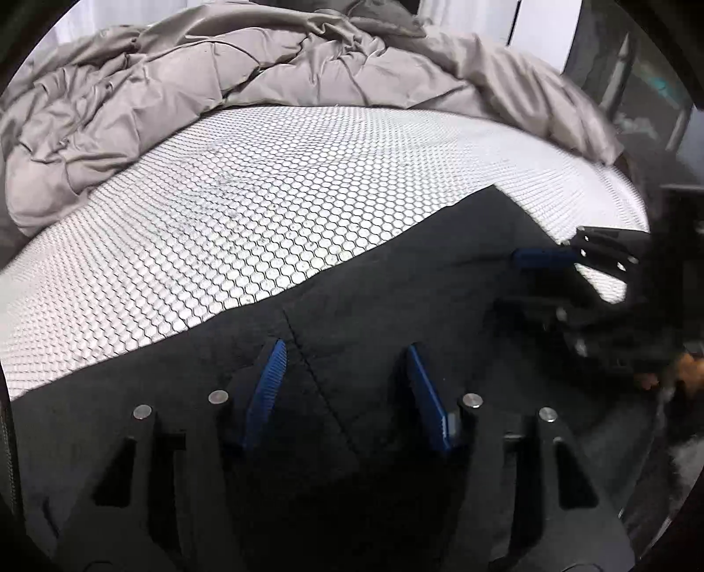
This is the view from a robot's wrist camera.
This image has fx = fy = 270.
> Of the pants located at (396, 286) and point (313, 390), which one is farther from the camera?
The pants located at (396, 286)
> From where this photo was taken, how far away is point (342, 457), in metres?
Roughly 0.107 m
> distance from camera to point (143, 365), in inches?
Roughly 4.8 in
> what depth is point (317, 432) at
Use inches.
Roughly 4.5 in
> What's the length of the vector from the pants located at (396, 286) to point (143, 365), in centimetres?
Roughly 16.4 cm
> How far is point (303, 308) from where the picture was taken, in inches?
Roughly 6.1 in
